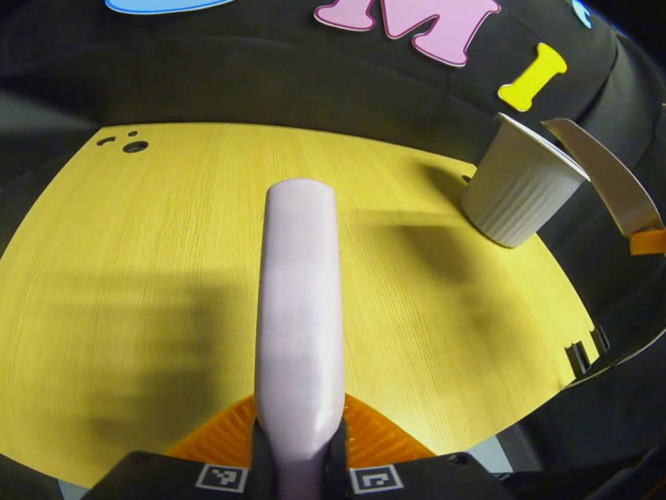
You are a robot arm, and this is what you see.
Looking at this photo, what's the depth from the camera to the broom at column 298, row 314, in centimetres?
11.4 centimetres, roughly.
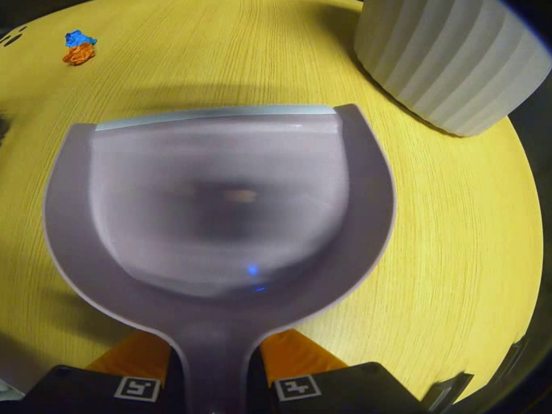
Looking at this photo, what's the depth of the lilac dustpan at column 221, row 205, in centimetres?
15.5 centimetres, roughly.
